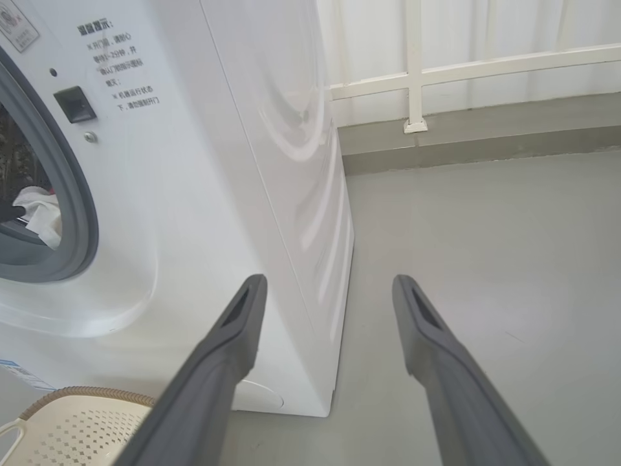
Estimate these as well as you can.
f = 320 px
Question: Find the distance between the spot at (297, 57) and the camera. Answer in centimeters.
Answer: 40.2 cm

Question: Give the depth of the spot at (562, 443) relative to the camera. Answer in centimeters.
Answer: 36.4 cm

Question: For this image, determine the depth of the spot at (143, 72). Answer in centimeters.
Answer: 18.4 cm

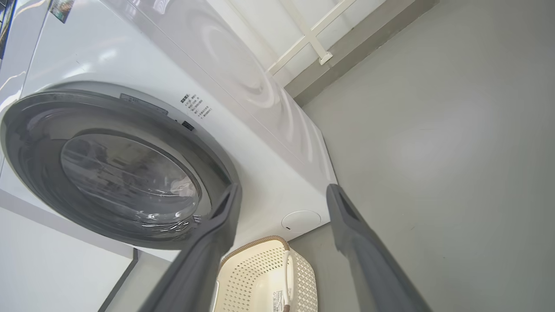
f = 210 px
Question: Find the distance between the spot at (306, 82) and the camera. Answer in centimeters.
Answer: 121.3 cm

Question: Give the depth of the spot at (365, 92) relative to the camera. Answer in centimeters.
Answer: 90.0 cm

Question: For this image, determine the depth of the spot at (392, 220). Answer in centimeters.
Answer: 52.0 cm

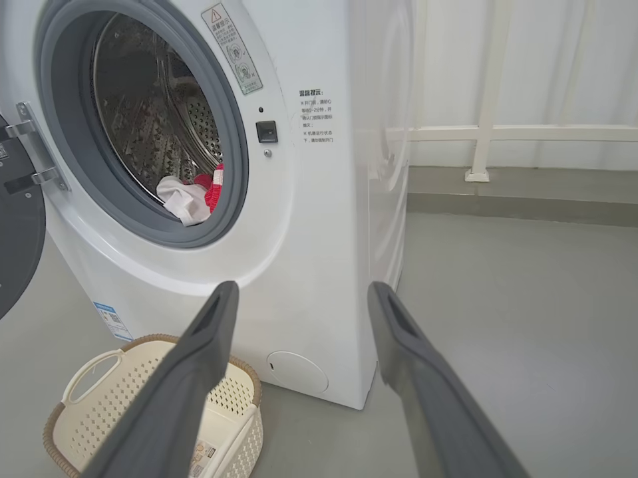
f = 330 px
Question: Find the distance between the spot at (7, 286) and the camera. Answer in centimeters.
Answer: 47.2 cm

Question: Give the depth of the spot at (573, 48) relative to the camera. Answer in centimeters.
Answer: 100.7 cm

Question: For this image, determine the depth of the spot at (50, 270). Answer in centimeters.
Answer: 105.0 cm

